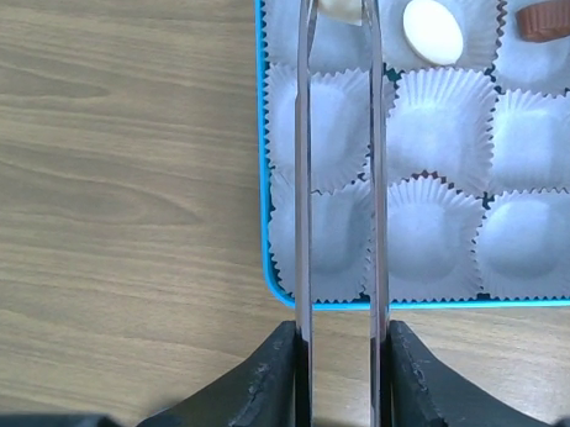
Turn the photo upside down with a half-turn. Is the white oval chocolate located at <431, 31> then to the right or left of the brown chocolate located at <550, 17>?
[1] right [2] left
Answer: 1
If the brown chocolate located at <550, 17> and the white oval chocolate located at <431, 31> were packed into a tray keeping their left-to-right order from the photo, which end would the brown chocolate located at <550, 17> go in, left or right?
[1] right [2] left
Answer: 1
